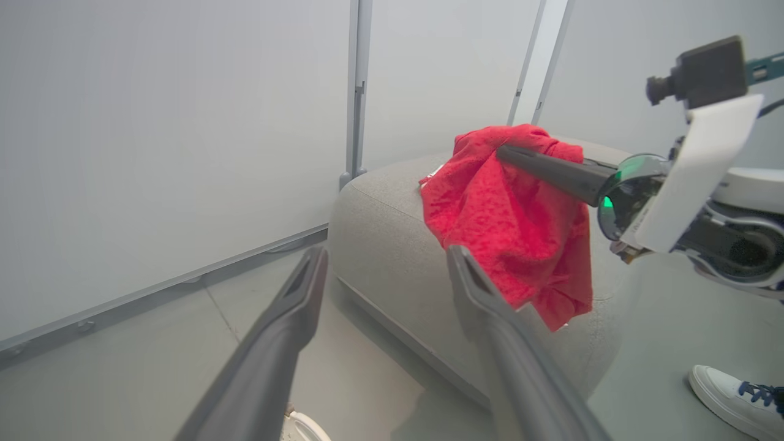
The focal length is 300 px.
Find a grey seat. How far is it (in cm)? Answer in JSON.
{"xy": [388, 258], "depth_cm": 53.8}
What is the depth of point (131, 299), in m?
0.631
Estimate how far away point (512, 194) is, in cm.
22.9
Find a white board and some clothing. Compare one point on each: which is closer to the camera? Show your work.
White board: pixel (173, 97), depth ≈ 53.9 cm
Clothing: pixel (497, 212), depth ≈ 22.3 cm
Depths: 22.3 < 53.9
Answer: clothing
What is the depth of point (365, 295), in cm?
62.1
